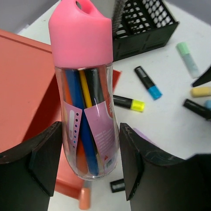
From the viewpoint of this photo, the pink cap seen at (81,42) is 10.1 cm away.
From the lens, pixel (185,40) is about 55.3 cm away.
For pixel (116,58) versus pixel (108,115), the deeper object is pixel (116,58).
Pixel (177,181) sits 4.8 cm from the camera.
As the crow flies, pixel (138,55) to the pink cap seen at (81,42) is 45.1 cm.
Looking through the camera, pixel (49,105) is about 26.6 cm away.
